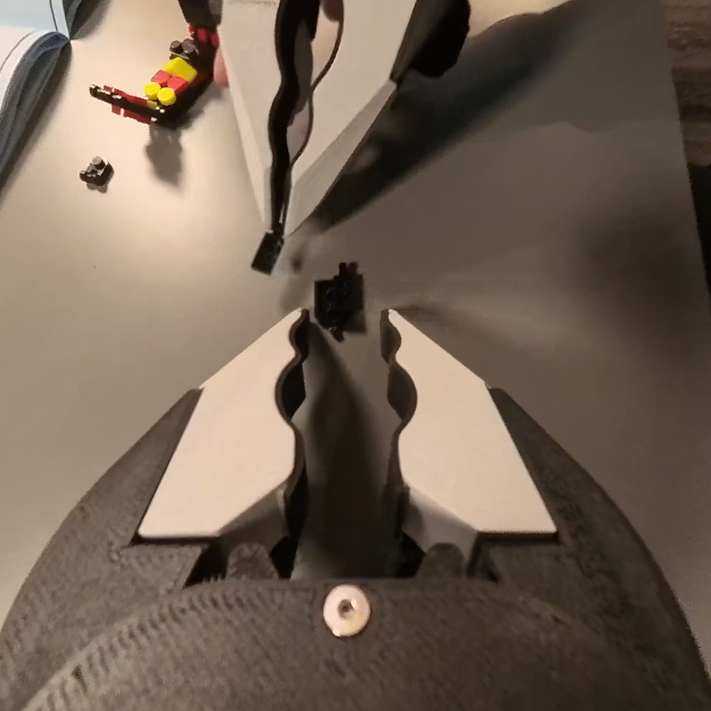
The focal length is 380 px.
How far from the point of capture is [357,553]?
132 millimetres

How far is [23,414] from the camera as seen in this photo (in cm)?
14.4

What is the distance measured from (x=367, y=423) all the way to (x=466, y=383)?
0.183ft

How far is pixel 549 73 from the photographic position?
192 millimetres

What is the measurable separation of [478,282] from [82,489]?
0.567ft

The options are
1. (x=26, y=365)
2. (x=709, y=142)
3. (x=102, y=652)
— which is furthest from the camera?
(x=709, y=142)

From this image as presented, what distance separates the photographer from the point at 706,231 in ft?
0.878

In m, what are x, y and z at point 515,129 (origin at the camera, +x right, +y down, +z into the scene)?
(0.077, -0.109, 0.182)

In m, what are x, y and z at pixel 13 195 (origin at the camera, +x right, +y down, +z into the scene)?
(-0.158, -0.074, 0.172)

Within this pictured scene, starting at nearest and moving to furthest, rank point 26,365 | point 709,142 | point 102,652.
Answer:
point 102,652 → point 26,365 → point 709,142

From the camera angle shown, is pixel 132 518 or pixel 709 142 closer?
pixel 132 518

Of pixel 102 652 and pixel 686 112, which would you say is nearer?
pixel 102 652

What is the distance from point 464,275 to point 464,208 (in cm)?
3.4

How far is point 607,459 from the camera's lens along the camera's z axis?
0.140 metres

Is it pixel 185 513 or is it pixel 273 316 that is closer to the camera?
pixel 185 513

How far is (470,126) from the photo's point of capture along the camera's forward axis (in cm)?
18.3

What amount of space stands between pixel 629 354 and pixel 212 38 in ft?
0.789

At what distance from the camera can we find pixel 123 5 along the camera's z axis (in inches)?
8.11

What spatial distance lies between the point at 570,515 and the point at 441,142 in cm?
17.3

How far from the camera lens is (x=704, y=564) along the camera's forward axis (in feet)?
0.429

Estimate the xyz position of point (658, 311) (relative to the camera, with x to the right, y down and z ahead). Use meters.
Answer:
(0.124, -0.018, 0.157)

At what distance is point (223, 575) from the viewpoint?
2.60 inches

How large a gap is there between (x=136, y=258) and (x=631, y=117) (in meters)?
0.242
